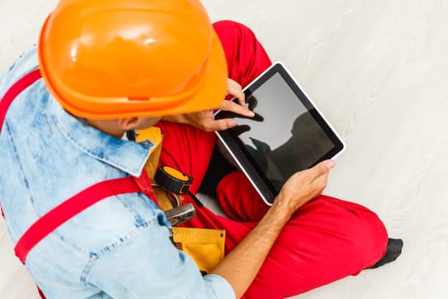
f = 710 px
> Please determine whether the red overall strap at (78,208) is closer to the camera than the tape measure at (175,181). Reply YES or NO.
YES.
> How much distance lies between the yellow tool pouch at (184,236) and the tape measure at (175,181), point to point?
0.11m.
> At what distance from the camera does the digital tablet appear?
1.41m.
> Of the two, the yellow tool pouch at (184,236) and point (274,46), which one is farther back?
Point (274,46).
> Depth comparison between point (248,213) and point (142,228): which is farther?
Point (248,213).
